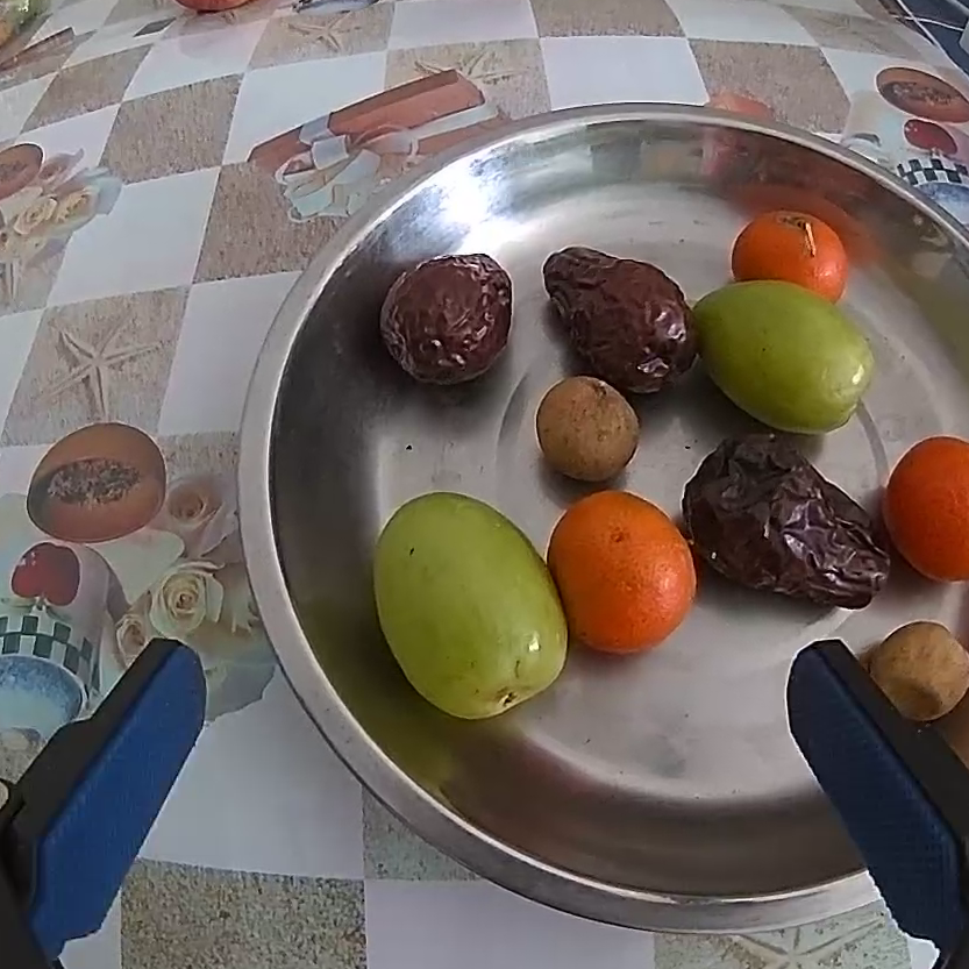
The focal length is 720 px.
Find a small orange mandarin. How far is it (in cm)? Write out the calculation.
Location: (620, 571)
Edge pixels: (598, 492), (649, 649)
Span in the image = √((649 − 598)² + (649 − 492)²) = 165 px
Actual span ≈ 3.6 cm
Depth = focal length × actual span ÷ span in the image = 720 × 3.6 ÷ 165 = 15.7 cm
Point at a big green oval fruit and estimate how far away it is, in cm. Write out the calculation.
Location: (469, 603)
Edge pixels: (413, 499), (516, 705)
Span in the image = √((516 − 413)² + (705 − 499)²) = 230 px
Actual span ≈ 5.0 cm
Depth = focal length × actual span ÷ span in the image = 720 × 5.0 ÷ 230 = 15.7 cm
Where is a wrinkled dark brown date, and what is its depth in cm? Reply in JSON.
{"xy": [783, 525], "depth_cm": 15.0}
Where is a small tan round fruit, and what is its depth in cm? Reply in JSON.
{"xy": [920, 670], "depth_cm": 14.3}
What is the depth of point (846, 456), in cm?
19.1
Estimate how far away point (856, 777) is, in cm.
8.1
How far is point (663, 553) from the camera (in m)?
0.146
